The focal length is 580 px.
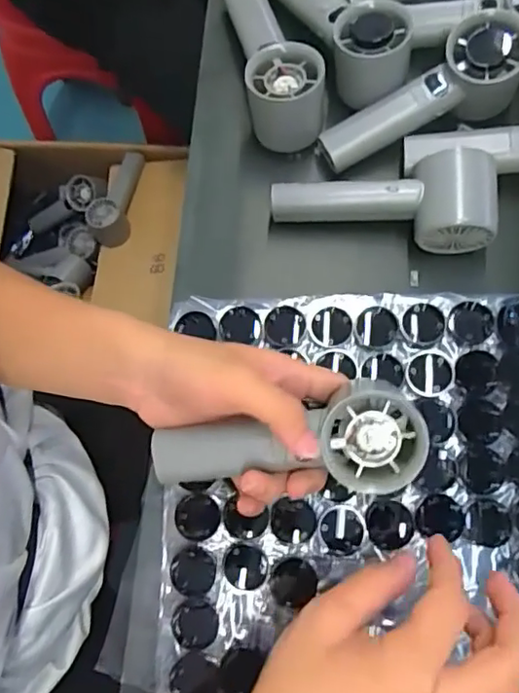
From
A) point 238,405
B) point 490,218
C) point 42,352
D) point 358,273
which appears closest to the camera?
point 238,405

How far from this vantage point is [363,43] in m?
0.423

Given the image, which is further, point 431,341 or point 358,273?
point 358,273

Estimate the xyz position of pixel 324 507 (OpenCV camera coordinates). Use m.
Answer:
(0.043, 0.106, 0.386)

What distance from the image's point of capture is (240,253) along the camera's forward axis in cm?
48.6

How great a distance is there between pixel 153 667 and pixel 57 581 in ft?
0.433

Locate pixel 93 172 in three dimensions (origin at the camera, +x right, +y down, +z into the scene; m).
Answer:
(-0.286, -0.300, 0.995)

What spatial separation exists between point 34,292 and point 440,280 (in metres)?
0.298

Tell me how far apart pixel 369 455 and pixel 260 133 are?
256 mm

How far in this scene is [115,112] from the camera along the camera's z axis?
1189 mm

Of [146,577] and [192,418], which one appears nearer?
[192,418]

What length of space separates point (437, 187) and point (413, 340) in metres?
0.106

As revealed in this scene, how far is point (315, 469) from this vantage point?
34.3 cm

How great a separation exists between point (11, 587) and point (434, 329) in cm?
33.4

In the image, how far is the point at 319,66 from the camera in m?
0.422

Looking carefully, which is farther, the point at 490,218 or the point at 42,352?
the point at 490,218

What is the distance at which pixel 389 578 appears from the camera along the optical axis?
0.303 m

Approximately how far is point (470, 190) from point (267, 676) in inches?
12.42

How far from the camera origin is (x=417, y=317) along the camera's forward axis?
0.405m

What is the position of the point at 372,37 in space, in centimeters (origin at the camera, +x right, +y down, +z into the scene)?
(8.2, -22.5, 42.5)

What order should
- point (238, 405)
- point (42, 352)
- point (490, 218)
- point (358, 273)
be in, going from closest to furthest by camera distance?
point (238, 405), point (42, 352), point (490, 218), point (358, 273)

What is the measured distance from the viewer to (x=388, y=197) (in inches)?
16.44

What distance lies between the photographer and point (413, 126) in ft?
1.448
